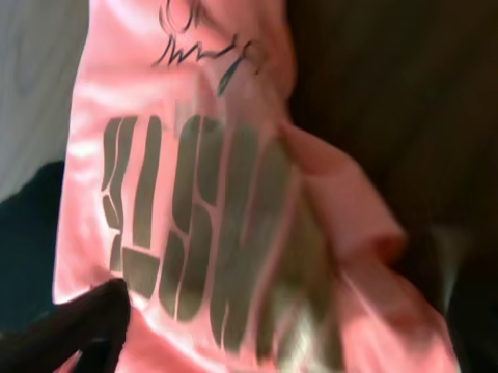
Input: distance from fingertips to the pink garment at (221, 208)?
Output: 34 millimetres.
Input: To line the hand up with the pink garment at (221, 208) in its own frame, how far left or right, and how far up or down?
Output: Left: 19 millimetres / up: 26 millimetres.
